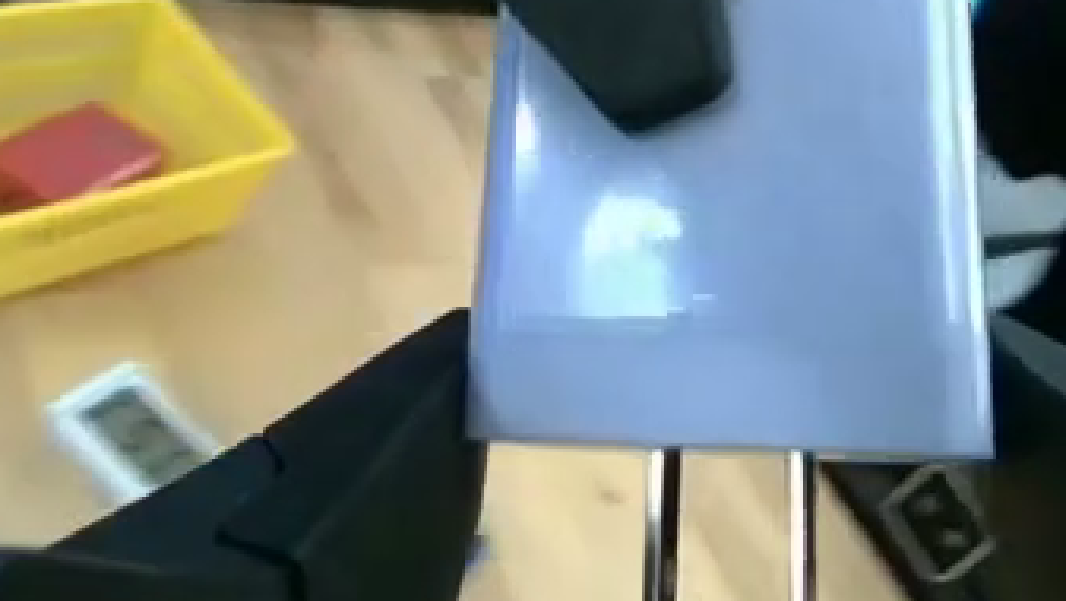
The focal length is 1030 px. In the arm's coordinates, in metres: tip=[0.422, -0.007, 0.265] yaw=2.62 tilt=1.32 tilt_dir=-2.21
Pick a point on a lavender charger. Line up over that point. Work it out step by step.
Lavender charger: pixel (729, 140)
Going straight down, the gripper lands at: (721, 356)
Offset right in the image ≈ -0.013 m
Offset up in the image ≈ -0.002 m
Image right, in the arm's axes = (cos(yaw), sin(yaw)) = (cos(2.62), sin(2.62)) = (-0.867, 0.498)
Image up, in the arm's axes = (-sin(yaw), cos(yaw)) = (-0.498, -0.867)
Move = offset right · image right + offset up · image up = -0.013 · (-0.867, 0.498) + (-0.002) · (-0.498, -0.867) = (0.012, -0.005) m
Target = tip + move = (0.422, -0.007) + (0.012, -0.005) = (0.434, -0.012) m
Distance to move = √(0.012² + (-0.005)²) = 0.013 m
Lined up to begin with (within 0.02 m)? 0.013 < 0.02, so yes
